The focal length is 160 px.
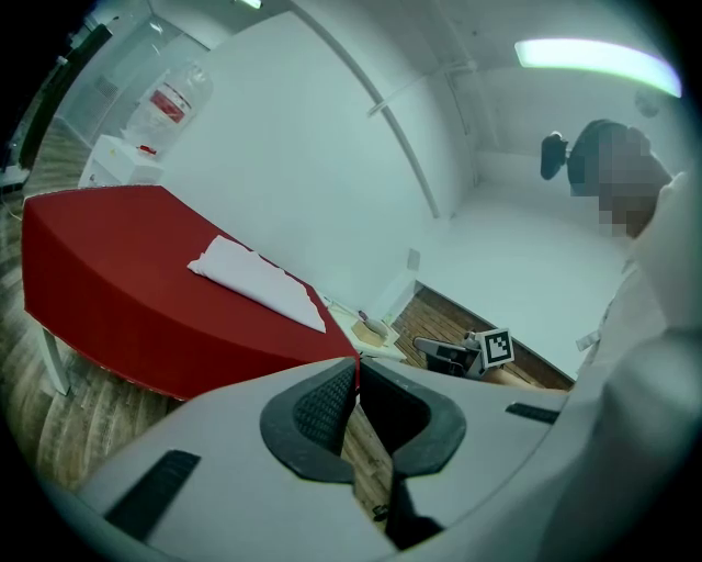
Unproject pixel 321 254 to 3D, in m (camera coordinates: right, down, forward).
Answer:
(-0.239, -0.175, 1.190)

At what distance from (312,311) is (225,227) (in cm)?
69.7

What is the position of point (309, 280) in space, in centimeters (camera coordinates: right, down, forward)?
(-33.8, 1.8, 122.8)

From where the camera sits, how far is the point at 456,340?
1.308 metres

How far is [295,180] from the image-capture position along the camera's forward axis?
887 mm

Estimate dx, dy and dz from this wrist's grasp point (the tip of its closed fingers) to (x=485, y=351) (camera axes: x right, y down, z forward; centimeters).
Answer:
(22.3, 7.8, 12.6)

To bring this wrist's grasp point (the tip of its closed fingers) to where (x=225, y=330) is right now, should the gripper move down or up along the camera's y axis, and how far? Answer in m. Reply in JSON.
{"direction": "down", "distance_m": 0.063}

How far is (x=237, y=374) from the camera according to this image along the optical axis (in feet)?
1.058

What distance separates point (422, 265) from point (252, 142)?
5.657ft

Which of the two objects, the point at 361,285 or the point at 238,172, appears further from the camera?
the point at 361,285

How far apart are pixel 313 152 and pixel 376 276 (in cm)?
114.8

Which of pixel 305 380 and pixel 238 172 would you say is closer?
pixel 305 380

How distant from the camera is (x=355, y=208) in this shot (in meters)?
1.177

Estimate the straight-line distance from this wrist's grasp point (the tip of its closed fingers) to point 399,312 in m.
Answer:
1.762

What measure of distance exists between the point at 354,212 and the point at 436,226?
1.020 metres

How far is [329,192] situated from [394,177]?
0.589 metres

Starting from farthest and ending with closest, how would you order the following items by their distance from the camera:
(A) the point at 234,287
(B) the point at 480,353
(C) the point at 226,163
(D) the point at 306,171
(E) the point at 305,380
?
(D) the point at 306,171 → (C) the point at 226,163 → (A) the point at 234,287 → (B) the point at 480,353 → (E) the point at 305,380

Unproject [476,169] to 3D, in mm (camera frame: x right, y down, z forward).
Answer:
(1564, -1395, 1626)

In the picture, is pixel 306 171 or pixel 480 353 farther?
pixel 306 171

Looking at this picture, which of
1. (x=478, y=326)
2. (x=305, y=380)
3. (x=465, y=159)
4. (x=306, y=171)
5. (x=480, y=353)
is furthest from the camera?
(x=465, y=159)

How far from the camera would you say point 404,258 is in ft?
5.561

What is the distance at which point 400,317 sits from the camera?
5.752ft

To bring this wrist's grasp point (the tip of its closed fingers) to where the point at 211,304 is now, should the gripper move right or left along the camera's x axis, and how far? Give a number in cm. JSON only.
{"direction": "left", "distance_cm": 35.6}

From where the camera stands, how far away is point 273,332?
0.440 metres

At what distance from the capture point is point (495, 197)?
1504 millimetres

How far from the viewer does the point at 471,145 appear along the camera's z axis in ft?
4.670

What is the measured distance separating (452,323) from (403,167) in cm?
146.1
